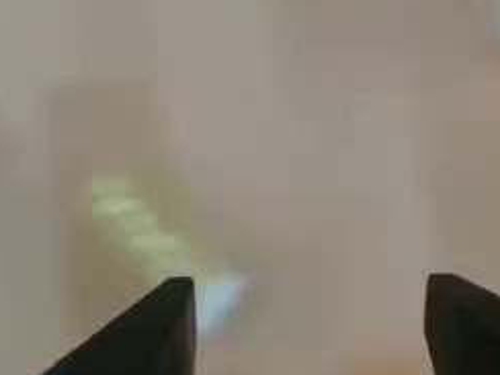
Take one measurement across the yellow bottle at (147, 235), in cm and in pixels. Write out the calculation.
True span ≈ 7.4 cm
Endpoints: (94, 183), (231, 315)
Span in the image = √((231 - 94)² + (315 - 183)²) = 190 px
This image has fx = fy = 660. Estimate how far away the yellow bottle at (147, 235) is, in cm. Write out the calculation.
Distance = focal length · true span / span in the image = 660 · 7.4 / 190 = 25.7 cm
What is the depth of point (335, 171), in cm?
25.9
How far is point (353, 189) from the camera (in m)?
0.26
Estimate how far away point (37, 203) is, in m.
0.25
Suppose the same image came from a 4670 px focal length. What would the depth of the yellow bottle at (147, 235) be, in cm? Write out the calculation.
Distance = focal length · true span / span in the image = 4670 · 7.4 / 190 = 181.9 cm
